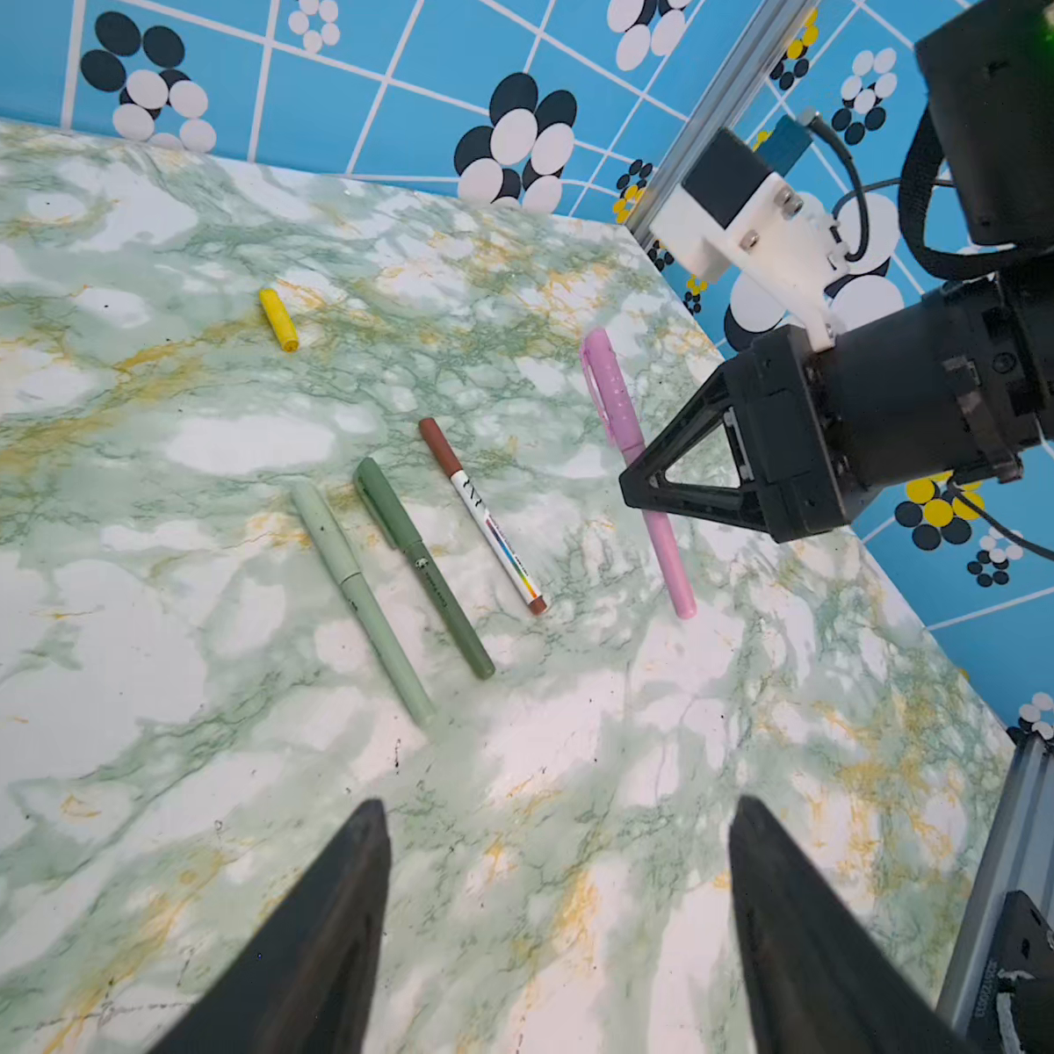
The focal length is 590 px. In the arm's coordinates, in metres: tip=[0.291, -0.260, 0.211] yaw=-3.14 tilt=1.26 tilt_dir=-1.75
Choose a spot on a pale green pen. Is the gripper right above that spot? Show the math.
Pale green pen: at (306, 499)
Going straight down, the gripper lands at: (287, 972)
Gap right in the picture ~ -0.048 m, ignoring height (the point only appears right of the landing spot because of the viewpoint)
Gap up in the picture ~ 0.184 m
Picture right, in the arm's axes = (cos(yaw), sin(yaw)) = (cos(-3.14), sin(-3.14)) = (-1.000, -0.002)
Picture up, in the arm's axes = (-sin(yaw), cos(yaw)) = (0.002, -1.000)
Move = gap right * picture right + gap up * picture up = -0.048 * (-1.000, -0.002) + 0.184 * (0.002, -1.000) = (0.048, -0.184) m
Goal = tip + move = (0.291, -0.260) + (0.048, -0.184) = (0.339, -0.444) m
Distance to move = sqrt(0.048**2 + (-0.184)**2) = 0.190 m
Lined up (within 0.02 m)? 0.190 >= 0.02, so no
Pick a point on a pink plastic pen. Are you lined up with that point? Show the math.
Pink plastic pen: at (605, 382)
Going straight down, the gripper lands at: (287, 972)
Gap right in the picture ~ 0.056 m
Gap up in the picture ~ 0.198 m
Picture right, in the arm's axes = (cos(yaw), sin(yaw)) = (cos(-3.14), sin(-3.14)) = (-1.000, -0.002)
Picture up, in the arm's axes = (-sin(yaw), cos(yaw)) = (0.002, -1.000)
Move = gap right * picture right + gap up * picture up = 0.056 * (-1.000, -0.002) + 0.198 * (0.002, -1.000) = (-0.056, -0.198) m
Goal = tip + move = (0.291, -0.260) + (-0.056, -0.198) = (0.235, -0.458) m
Distance to move = sqrt((-0.056)**2 + (-0.198)**2) = 0.206 m
Lined up (within 0.02 m)? 0.206 >= 0.02, so no
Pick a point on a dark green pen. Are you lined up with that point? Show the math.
Dark green pen: at (377, 492)
Going straight down, the gripper lands at: (287, 972)
Gap right in the picture ~ -0.014 m, ignoring height (the point only appears right of the landing spot because of the viewpoint)
Gap up in the picture ~ 0.204 m
Picture right, in the arm's axes = (cos(yaw), sin(yaw)) = (cos(-3.14), sin(-3.14)) = (-1.000, -0.002)
Picture up, in the arm's axes = (-sin(yaw), cos(yaw)) = (0.002, -1.000)
Move = gap right * picture right + gap up * picture up = -0.014 * (-1.000, -0.002) + 0.204 * (0.002, -1.000) = (0.014, -0.204) m
Goal = tip + move = (0.291, -0.260) + (0.014, -0.204) = (0.305, -0.464) m
Distance to move = sqrt(0.014**2 + (-0.204)**2) = 0.204 m
Lined up (within 0.02 m)? 0.204 >= 0.02, so no
